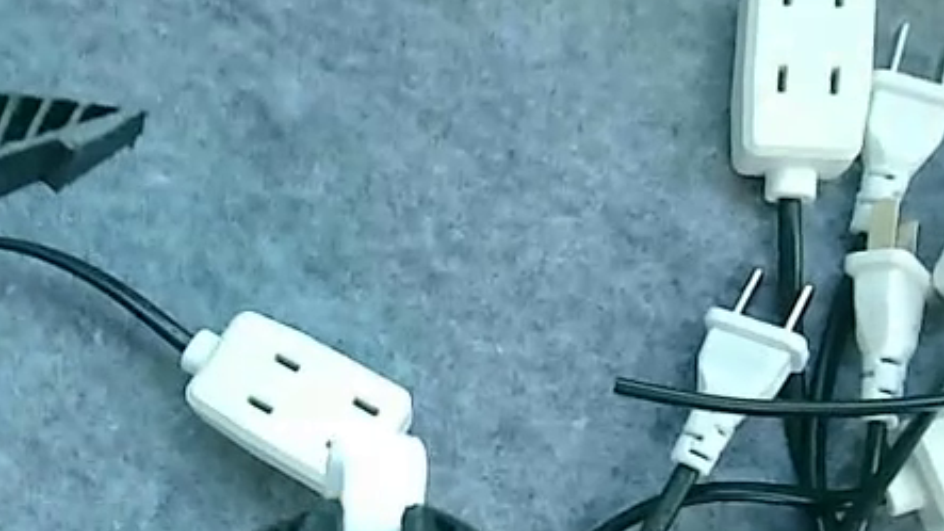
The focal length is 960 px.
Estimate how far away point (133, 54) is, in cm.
26.5
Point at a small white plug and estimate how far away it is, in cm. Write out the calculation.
Pixel: (889, 278)
Edges: (856, 303), (927, 294)
Size in pixels = sqrt((927 - 856)**2 + (303 - 294)**2) = 72 px
Actual size ~ 1.6 cm
Depth = focal length * actual size / size in pixels = 960 * 1.6 / 72 = 21.3 cm
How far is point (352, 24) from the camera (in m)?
0.259
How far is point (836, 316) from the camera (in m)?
0.229
